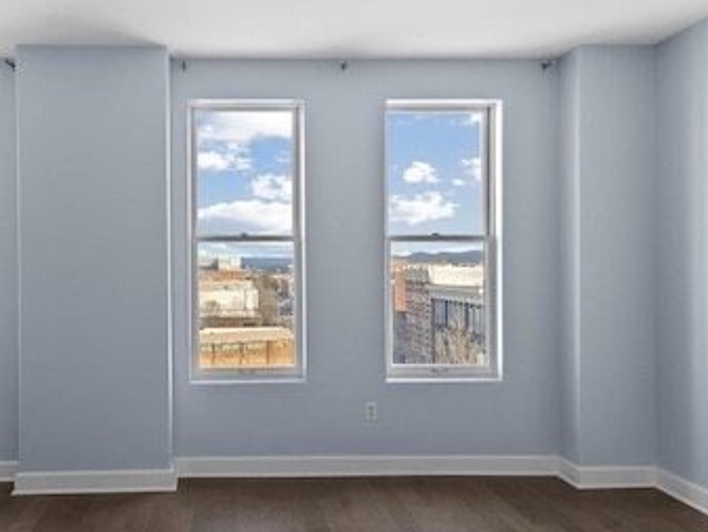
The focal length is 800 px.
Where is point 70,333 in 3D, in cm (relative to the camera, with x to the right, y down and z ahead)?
(-176, 42, 479)

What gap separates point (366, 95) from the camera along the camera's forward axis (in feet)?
17.9

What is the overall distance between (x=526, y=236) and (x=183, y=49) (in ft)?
8.47

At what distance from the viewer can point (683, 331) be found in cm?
505

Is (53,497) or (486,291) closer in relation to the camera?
(53,497)

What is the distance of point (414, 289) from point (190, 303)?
1540 mm

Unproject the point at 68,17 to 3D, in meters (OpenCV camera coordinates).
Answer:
(-1.58, -1.37, 4.27)

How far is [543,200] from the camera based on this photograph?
561 cm

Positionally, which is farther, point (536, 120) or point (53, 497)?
point (536, 120)

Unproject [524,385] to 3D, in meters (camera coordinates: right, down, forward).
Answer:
(1.12, 0.80, 5.56)

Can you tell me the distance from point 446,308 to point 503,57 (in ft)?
5.62

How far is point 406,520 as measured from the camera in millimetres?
4426

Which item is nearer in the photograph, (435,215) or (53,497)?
(53,497)

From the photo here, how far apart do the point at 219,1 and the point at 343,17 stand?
736 millimetres

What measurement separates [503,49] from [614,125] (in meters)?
0.85

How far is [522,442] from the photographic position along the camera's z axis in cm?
555

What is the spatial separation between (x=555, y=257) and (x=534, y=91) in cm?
113

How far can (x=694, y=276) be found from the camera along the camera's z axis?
4.95 metres

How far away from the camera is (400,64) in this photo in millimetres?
5511

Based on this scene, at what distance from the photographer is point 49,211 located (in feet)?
15.7

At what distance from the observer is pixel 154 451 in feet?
16.0
